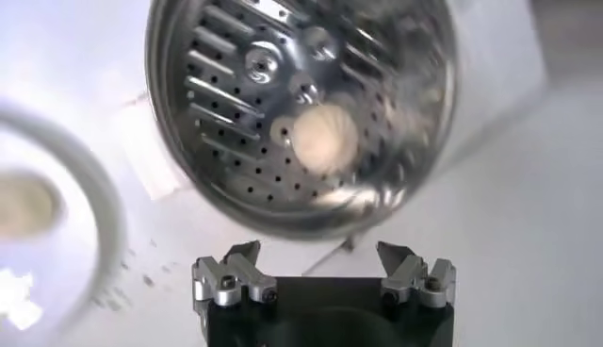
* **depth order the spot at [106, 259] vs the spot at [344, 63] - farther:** the spot at [106, 259]
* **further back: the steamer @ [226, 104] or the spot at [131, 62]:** the spot at [131, 62]
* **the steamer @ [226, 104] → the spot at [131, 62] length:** 19.2 centimeters
